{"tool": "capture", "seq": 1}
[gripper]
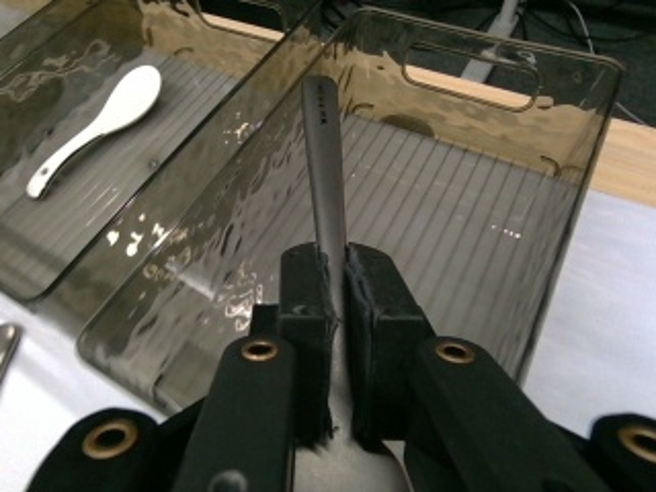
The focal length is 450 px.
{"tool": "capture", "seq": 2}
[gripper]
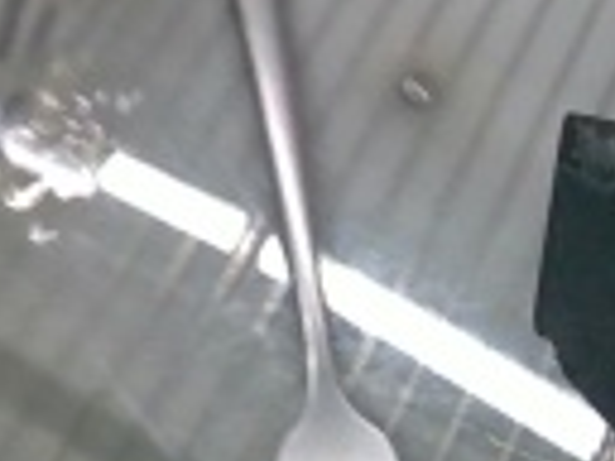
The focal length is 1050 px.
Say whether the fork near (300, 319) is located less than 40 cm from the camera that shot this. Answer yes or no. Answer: Yes.
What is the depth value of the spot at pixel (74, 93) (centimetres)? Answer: 22.6
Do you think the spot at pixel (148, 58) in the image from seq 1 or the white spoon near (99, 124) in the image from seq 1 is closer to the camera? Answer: white spoon near (99, 124) in the image from seq 1
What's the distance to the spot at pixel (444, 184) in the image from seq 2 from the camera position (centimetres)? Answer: 22.6
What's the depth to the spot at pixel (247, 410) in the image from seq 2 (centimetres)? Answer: 20.8
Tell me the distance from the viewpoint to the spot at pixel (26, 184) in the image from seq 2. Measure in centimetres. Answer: 21.9
